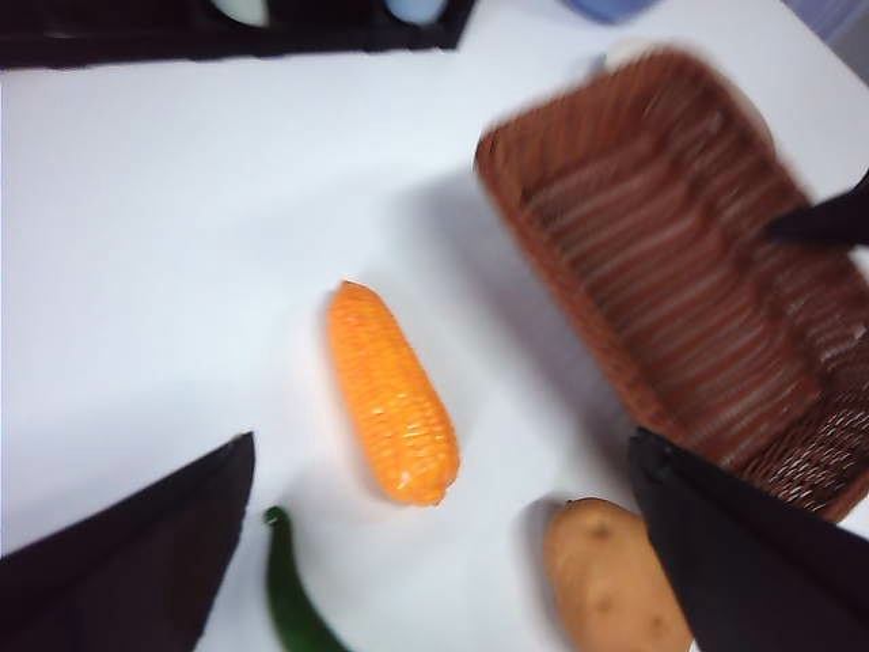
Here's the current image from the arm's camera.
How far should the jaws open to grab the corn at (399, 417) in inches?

approximately 1.7in

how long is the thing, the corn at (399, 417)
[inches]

approximately 5.4in

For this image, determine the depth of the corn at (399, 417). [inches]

approximately 12.2in

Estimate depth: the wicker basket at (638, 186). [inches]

approximately 17.1in

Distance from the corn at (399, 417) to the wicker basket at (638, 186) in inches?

approximately 9.8in

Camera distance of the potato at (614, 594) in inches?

approximately 11.3in

